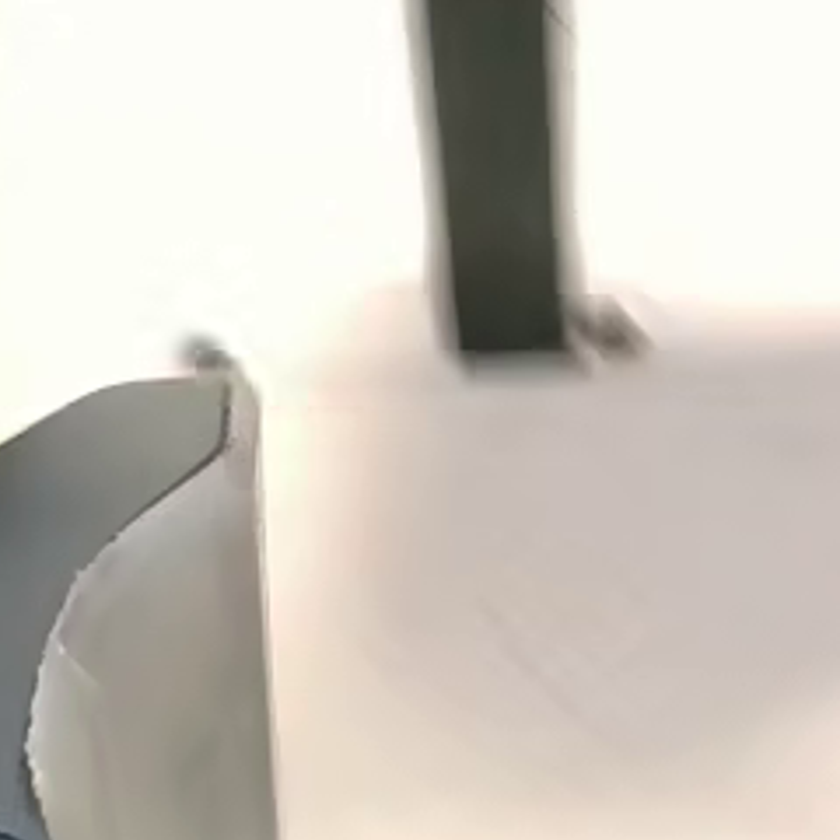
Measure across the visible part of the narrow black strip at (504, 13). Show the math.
Physical span ≈ 1.7 cm
Endpoints: (423, 19), (549, 10)
Span in pixels = √((549 − 423)² + (19 − 10)²) = 126 px
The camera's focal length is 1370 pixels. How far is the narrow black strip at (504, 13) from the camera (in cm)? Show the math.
Distance = focal length × physical span ÷ span in pixels = 1370 × 1.7 ÷ 126 = 18.5 cm
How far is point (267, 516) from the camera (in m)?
0.242
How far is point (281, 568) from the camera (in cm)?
24.8
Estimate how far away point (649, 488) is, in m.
0.224
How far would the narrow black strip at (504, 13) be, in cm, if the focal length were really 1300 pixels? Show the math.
Distance = focal length × physical span ÷ span in pixels = 1300 × 1.7 ÷ 126 = 17.5 cm
